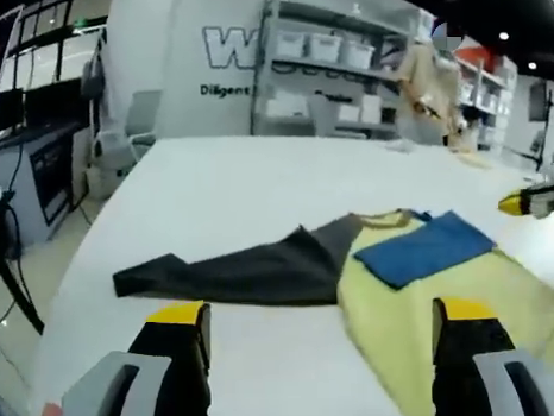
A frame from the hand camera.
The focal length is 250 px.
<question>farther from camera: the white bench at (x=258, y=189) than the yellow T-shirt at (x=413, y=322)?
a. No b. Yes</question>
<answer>b.</answer>
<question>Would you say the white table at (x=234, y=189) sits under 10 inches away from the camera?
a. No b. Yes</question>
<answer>a.</answer>
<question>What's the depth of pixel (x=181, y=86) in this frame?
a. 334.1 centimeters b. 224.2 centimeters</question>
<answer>b.</answer>
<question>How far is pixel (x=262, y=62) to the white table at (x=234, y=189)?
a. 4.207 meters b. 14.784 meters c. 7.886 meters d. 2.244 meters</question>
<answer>d.</answer>
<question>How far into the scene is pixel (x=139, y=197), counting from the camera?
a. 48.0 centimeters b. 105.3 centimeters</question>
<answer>a.</answer>
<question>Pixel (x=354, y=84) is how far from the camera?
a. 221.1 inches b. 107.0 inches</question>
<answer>b.</answer>
